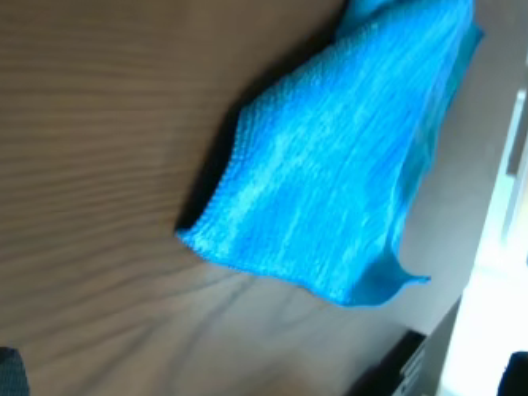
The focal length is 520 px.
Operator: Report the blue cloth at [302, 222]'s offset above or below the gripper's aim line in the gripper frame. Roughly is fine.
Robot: The gripper should go 8 cm down.
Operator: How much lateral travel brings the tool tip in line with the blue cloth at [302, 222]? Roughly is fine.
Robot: It's 3 cm to the right.
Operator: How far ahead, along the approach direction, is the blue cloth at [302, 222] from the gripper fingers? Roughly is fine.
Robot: Roughly 19 cm ahead of the tips.
